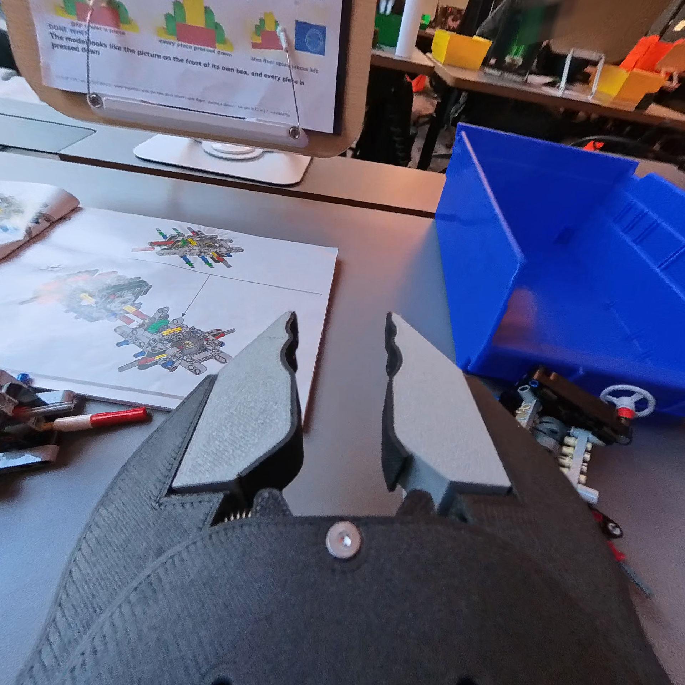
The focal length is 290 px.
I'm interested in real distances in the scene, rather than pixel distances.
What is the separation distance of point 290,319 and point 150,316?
149 mm

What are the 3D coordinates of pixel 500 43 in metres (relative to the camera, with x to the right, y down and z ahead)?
(0.712, -1.345, 1.293)

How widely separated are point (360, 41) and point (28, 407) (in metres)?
0.423

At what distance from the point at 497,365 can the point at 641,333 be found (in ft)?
0.665

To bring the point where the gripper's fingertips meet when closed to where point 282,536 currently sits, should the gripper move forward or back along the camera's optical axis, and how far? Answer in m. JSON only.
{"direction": "back", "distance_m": 0.103}

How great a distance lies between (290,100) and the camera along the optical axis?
0.308 metres

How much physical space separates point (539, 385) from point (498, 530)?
0.145m

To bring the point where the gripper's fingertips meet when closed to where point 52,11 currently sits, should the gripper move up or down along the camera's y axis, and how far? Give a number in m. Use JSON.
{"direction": "up", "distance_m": 0.291}

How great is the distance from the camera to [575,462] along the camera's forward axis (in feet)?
0.508

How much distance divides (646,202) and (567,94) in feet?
4.882

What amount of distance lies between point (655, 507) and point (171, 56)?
543 millimetres

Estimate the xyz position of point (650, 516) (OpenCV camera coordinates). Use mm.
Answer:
(189, 106, 176)

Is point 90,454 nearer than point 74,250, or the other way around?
point 90,454

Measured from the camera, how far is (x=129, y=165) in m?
0.366

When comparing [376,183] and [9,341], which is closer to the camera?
[9,341]

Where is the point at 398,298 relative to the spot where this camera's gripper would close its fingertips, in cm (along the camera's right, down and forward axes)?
(5.4, -2.8, 12.1)

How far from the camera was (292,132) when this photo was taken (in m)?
0.310

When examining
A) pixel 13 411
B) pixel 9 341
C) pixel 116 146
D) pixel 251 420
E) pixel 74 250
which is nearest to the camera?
pixel 251 420

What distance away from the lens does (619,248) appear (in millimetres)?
318

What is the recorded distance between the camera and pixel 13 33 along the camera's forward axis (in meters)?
0.268

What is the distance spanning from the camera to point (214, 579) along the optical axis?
4.5 centimetres

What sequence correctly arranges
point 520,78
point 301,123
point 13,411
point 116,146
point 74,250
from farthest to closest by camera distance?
1. point 520,78
2. point 116,146
3. point 301,123
4. point 74,250
5. point 13,411

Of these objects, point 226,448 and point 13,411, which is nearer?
point 226,448

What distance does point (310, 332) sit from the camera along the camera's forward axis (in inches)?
8.96

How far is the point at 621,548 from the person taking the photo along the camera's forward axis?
0.162 metres

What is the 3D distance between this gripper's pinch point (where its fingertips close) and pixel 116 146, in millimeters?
465

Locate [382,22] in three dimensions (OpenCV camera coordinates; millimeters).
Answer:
(175, -1407, 1264)
